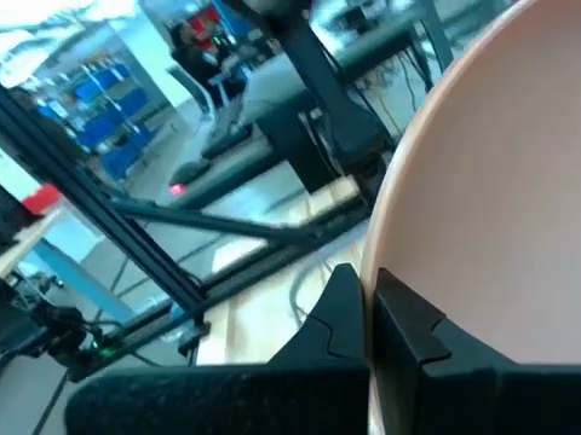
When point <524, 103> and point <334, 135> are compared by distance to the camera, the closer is point <524, 103>.
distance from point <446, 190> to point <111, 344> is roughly 30.3 inches
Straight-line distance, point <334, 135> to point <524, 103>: 17.2 inches.
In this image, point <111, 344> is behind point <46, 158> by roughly 9.4 inches.
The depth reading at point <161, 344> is 27.4 inches.
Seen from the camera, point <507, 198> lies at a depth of 4.9 inches.
